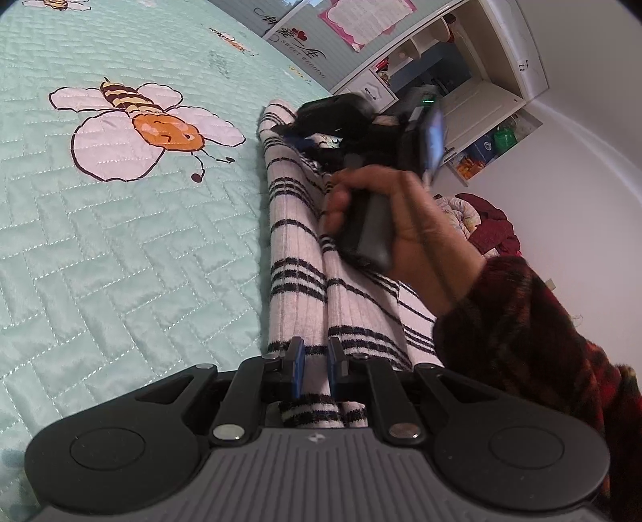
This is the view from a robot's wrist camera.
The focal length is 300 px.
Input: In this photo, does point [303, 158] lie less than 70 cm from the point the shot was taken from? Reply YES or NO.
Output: YES
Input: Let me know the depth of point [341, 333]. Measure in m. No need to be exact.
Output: Roughly 0.17 m.
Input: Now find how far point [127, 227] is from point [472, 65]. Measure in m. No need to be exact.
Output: 3.70 m or so.
